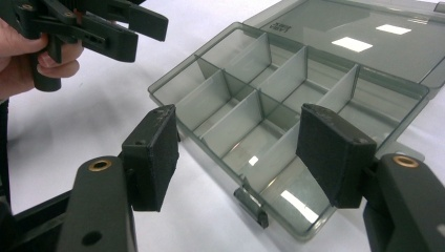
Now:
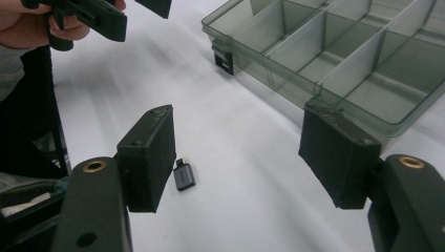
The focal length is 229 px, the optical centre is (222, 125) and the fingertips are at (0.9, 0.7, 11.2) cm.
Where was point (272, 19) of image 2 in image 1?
[214, 88]
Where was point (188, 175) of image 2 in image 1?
out of view
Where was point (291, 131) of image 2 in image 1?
[228, 207]
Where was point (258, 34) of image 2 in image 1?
[202, 102]
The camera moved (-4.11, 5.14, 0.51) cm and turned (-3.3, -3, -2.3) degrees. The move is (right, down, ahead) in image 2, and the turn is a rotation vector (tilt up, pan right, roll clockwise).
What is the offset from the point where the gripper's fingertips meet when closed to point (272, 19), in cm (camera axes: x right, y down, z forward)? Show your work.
Same point in image 1: (214, 88)
Lens distortion: small
Without the rotation = (214, 88) rotated by (3.3, 3, 2.3) degrees = (228, 74)
Parallax in y = 74 - 19 = 55 px
Pixels from centre = 74 - 125 = -51 px
Depth = (focal length * move down - pixels from centre * move ahead) / parallax = (229 * 5.14 - (-51) * 0.51) / 55 = (1177.06 - (-26.01)) / 55 = 1203.07 / 55 = 21.9 cm
Right of the camera ~ 4.9 cm
Down from the camera ~ -10.3 cm
Offset = (right, down, depth) - fingertips = (4.9, -10.3, 21.9) - (0.9, 0.7, 11.2) = (4.0, -11.0, 10.7) cm
Is that point where the fingertips would close? no
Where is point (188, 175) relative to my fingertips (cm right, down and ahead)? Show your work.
Same point in image 1: out of view, so can't triangulate
Depth ~ 17.6 cm
Right of the camera = (x - centre x) * depth / focal length = (188 - 222) * 17.6 / 229 = -2.6 cm
Down from the camera = (y - centre y) * depth / focal length = (175 - 125) * 17.6 / 229 = 3.8 cm
Offset = (right, down, depth) - fingertips = (-2.6, 3.8, 17.6) - (0.9, 0.7, 11.2) = (-3.5, 3.1, 6.4) cm
Is that point where the fingertips would close? no
